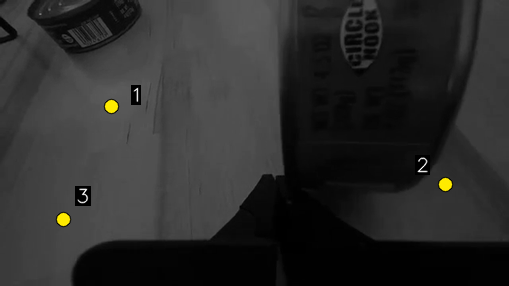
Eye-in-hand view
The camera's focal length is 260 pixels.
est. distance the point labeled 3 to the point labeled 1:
7.7cm
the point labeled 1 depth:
17.2cm
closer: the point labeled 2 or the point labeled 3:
The point labeled 2
